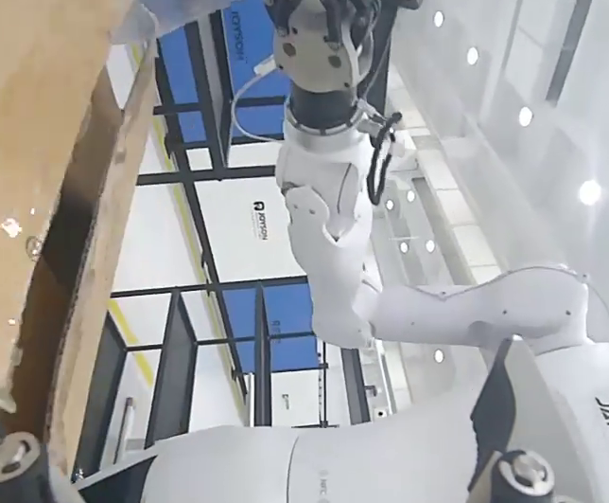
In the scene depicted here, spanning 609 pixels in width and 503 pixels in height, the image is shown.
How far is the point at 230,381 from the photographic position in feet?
13.247

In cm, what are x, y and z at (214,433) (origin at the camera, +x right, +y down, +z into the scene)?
(-12.0, 24.0, 57.2)

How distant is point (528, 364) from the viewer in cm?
11.3

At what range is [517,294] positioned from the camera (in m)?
0.585

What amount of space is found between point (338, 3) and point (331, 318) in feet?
1.231

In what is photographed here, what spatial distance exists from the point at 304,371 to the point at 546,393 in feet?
13.338

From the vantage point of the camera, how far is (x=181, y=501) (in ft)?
1.613

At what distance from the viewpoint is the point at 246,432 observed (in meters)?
0.552

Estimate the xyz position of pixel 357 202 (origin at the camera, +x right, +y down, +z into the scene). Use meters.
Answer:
(0.055, -0.050, 0.484)

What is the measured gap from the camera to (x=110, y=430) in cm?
182.0

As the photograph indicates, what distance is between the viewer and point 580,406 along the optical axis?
1.311 feet

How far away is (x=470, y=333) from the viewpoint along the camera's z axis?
61.4cm

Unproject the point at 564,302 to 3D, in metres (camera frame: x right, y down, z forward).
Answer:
(0.321, 0.062, 0.566)

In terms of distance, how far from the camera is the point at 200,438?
0.567 metres
